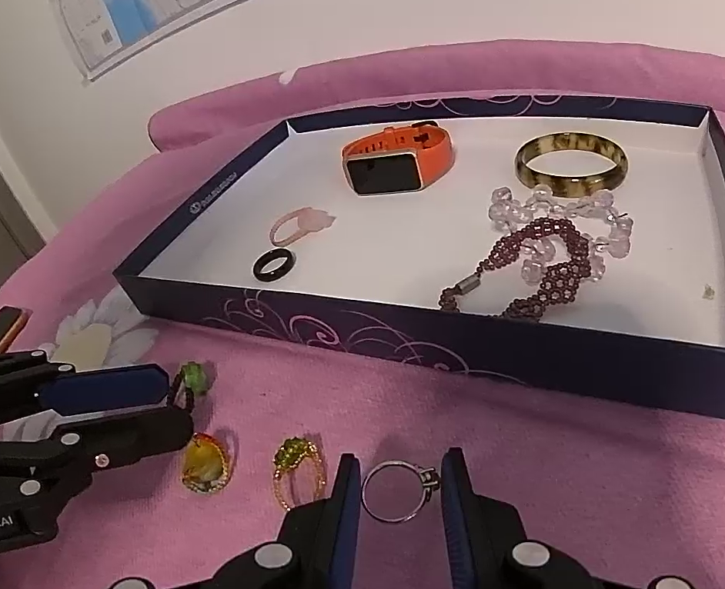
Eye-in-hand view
The distance from the camera to the spot at pixel [305, 132] exceeds that to the spot at pixel [517, 211] by 140mm.
Seen from the camera, the spot at pixel [131, 254] lies at a depth of 252mm.
Along the camera's viewing axis, the spot at pixel [708, 492] is 96mm out.
The camera is separated from the spot at pixel [151, 417] by 157mm.
The direct distance between the spot at pixel [517, 211] and the spot at pixel [234, 38] works out to 416mm.
Between the spot at pixel [234, 38] and the spot at pixel [713, 422], the one lying at greater depth is the spot at pixel [234, 38].
